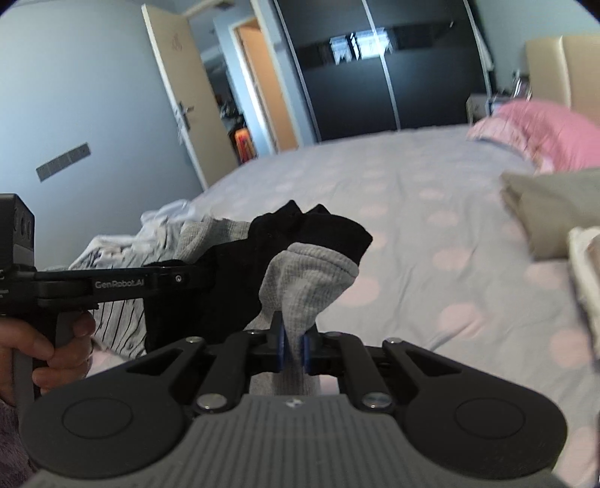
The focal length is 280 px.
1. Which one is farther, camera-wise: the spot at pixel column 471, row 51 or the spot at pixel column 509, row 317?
spot at pixel column 471, row 51
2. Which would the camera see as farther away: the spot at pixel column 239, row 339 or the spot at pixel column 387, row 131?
spot at pixel column 387, row 131
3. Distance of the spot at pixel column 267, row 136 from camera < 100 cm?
No
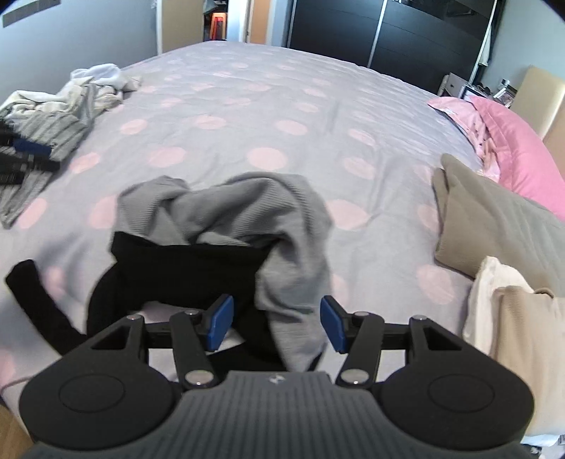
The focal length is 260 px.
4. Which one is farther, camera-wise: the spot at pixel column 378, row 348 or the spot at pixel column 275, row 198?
spot at pixel column 275, row 198
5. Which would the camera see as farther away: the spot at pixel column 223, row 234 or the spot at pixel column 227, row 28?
spot at pixel column 227, row 28
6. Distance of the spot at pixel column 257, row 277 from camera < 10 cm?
No
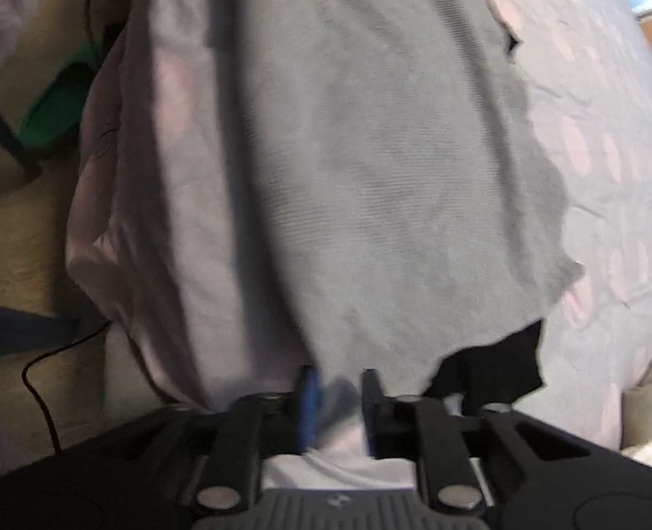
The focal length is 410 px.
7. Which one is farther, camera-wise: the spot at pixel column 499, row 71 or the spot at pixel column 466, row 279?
spot at pixel column 499, row 71
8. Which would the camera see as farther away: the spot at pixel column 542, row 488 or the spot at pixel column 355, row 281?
spot at pixel column 355, row 281
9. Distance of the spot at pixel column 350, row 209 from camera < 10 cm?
No
